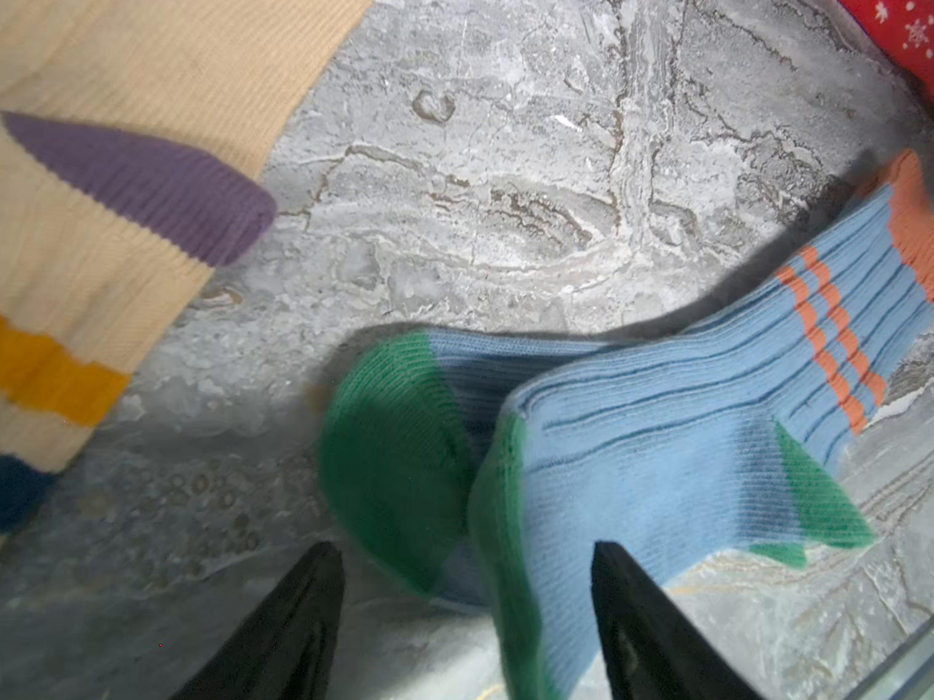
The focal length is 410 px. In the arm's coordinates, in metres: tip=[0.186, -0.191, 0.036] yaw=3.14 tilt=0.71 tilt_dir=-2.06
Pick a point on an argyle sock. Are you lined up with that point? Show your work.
Argyle sock: at (668, 448)
Where the gripper would land if lowered vertically: (445, 545)
Gap right in the image: about 0.078 m
Gap up in the image: about 0.021 m
Image right, in the arm's axes = (cos(yaw), sin(yaw)) = (cos(3.14), sin(3.14)) = (-1.000, 0.002)
Image up, in the arm's axes = (-sin(yaw), cos(yaw)) = (-0.002, -1.000)
Move = gap right * image right + gap up * image up = 0.078 * (-1.000, 0.002) + 0.021 * (-0.002, -1.000) = (-0.078, -0.021) m
Target = tip + move = (0.186, -0.191) + (-0.078, -0.021) = (0.108, -0.212) m
Distance to move = sqrt((-0.078)^2 + (-0.021)^2) = 0.081 m
Lined up (within 0.02 m)? 0.081 >= 0.02, so no
